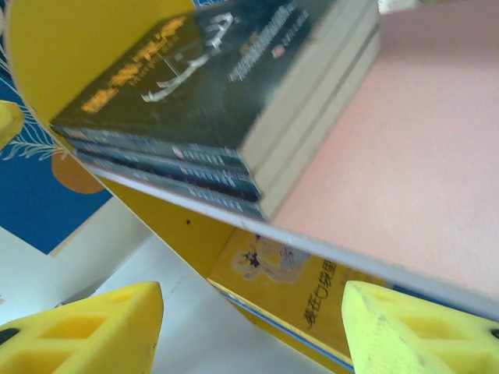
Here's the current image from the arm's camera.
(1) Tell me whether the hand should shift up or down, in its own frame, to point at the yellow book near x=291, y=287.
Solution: down
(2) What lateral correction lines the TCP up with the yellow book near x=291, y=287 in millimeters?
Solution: 48 millimetres right
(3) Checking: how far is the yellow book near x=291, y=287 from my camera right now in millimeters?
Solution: 354 millimetres
